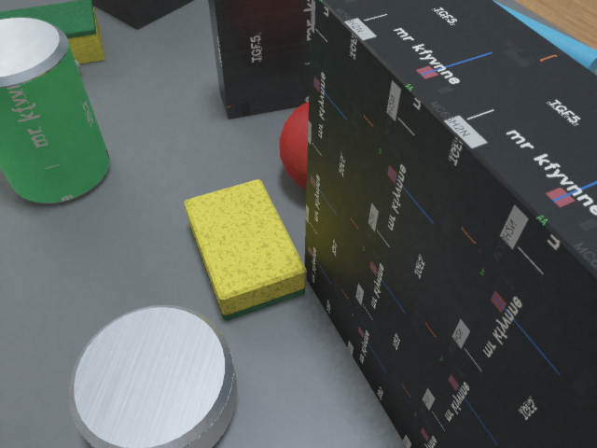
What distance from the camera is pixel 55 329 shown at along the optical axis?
337mm

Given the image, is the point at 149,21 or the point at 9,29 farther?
the point at 149,21

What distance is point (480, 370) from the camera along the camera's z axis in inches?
7.55

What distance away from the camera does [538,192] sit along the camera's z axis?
0.144 meters

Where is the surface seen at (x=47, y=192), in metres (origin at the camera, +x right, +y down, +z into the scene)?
(-0.179, -0.022, 0.388)

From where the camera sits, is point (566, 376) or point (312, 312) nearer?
point (566, 376)

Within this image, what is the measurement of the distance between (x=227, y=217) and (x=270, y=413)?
12.7cm

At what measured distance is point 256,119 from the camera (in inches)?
18.31

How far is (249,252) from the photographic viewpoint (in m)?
0.341

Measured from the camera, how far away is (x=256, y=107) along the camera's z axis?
0.462 m

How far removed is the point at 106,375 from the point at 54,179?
164mm

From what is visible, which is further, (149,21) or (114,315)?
(149,21)

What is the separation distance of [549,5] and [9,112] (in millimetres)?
2257

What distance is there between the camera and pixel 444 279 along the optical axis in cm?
19.3

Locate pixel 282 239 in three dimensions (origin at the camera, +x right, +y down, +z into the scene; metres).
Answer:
(-0.010, 0.010, 0.347)

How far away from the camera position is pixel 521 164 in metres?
0.151

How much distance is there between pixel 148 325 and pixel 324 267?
0.103 m
